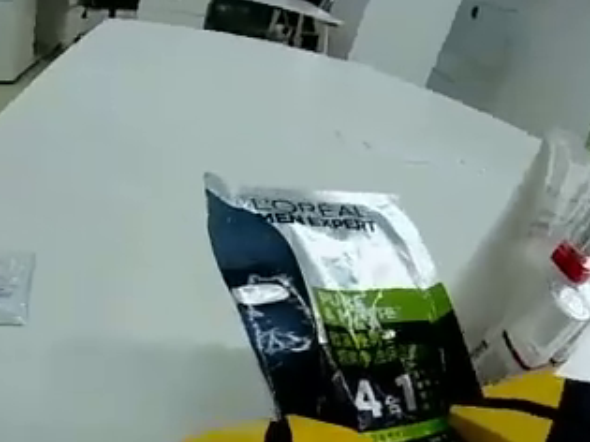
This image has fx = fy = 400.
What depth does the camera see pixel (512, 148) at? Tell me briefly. 0.95 m, roughly.
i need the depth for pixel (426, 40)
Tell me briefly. Roughly 2.53 m.
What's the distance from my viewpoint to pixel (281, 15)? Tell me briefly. About 2.80 m from the camera.
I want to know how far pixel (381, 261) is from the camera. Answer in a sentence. I'd estimate 0.18 m.
